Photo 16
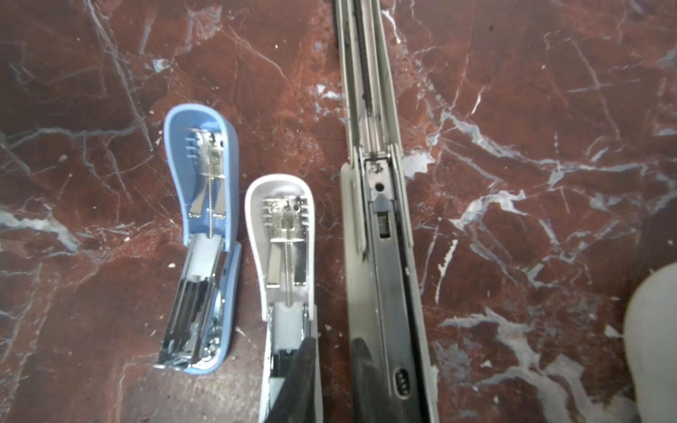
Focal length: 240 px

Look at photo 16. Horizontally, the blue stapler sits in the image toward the left.
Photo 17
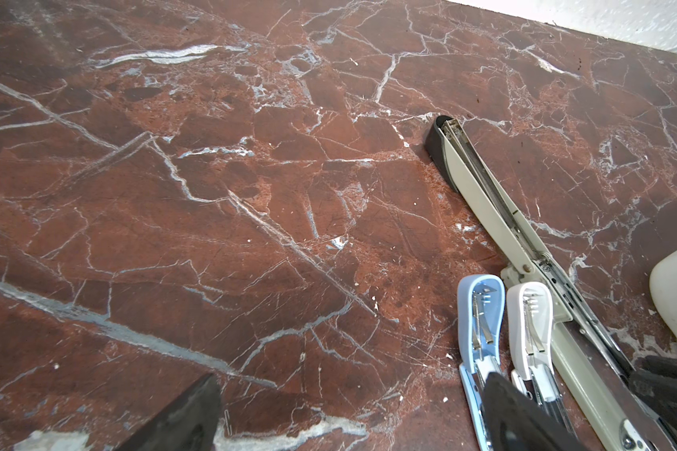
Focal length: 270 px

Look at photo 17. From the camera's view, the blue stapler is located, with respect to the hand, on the right.
